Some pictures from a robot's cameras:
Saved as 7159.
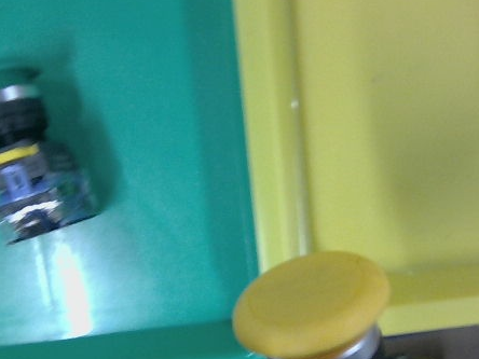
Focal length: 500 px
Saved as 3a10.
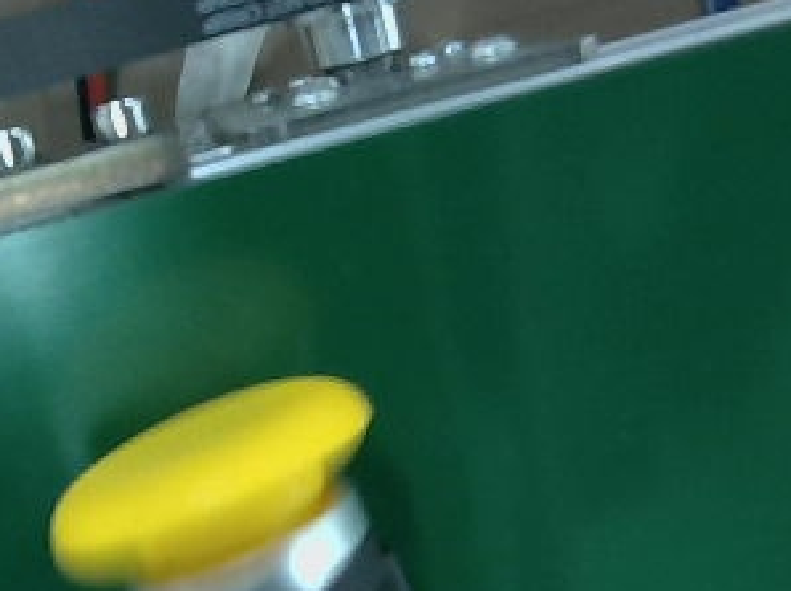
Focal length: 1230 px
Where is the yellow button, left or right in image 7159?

Right

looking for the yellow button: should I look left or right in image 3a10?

Left

